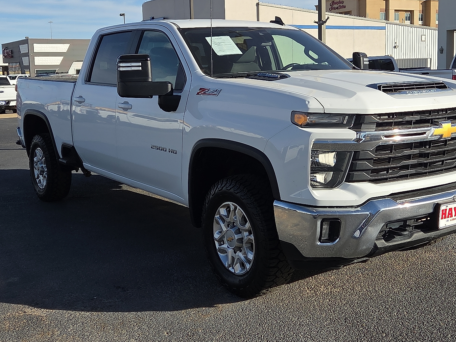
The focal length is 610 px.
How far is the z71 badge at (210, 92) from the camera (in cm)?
406.8
